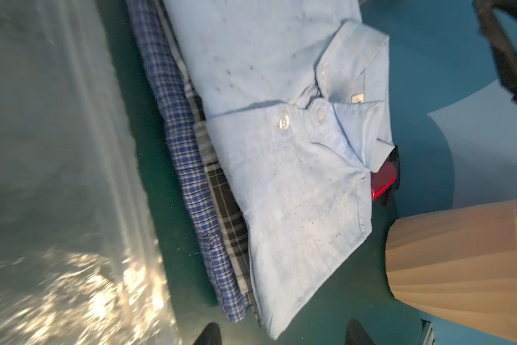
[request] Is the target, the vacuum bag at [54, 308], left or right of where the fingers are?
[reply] Left
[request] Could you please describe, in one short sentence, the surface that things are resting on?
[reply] They are resting on a flat, dark green surface.
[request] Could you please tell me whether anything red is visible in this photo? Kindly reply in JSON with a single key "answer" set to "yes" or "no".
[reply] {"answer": "yes"}
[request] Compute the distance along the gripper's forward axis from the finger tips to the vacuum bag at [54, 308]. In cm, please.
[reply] Approximately 2.6 cm
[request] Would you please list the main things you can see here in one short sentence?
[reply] I can see a folded light blue shirt, two folded checked fabrics, a clear plastic sheet or bag, and a pleated beige object.
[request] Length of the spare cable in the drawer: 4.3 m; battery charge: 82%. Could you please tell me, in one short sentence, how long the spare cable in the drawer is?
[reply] The spare cable in the drawer is 4.3 m long.
